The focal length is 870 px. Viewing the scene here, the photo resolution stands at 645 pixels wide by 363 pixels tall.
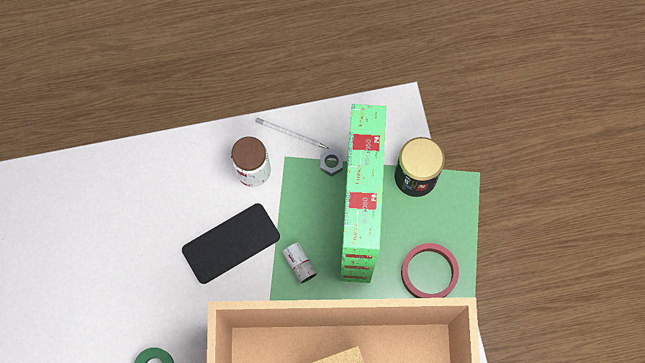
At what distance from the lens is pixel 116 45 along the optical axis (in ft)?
7.508

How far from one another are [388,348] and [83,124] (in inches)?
45.20

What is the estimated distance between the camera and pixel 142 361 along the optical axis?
141.6 cm

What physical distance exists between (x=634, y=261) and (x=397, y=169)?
0.944 metres

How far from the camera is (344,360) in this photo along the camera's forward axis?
133.9cm

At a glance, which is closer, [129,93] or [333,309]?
[333,309]

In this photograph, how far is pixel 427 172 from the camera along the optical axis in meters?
1.407

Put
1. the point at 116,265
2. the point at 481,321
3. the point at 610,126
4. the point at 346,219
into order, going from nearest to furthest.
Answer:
the point at 346,219 < the point at 116,265 < the point at 481,321 < the point at 610,126

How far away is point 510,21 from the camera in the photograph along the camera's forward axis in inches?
90.60

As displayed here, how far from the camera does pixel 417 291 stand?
144.0 cm

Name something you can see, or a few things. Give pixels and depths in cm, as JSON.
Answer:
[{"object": "jar", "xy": [250, 161], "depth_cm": 141.8}, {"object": "pen", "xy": [290, 133], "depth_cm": 153.5}, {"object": "nut", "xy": [333, 155], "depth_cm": 151.7}]

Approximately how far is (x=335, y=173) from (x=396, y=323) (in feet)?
0.915

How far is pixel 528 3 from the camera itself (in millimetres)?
2316

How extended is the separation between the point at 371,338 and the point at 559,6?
4.123 ft

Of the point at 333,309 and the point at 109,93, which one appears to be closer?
the point at 333,309

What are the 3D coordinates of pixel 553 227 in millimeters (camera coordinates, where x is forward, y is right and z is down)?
(2145, 568, 114)

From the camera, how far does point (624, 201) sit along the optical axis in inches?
85.16

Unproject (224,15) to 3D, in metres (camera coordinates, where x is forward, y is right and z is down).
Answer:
(2.311, -0.258, -0.439)
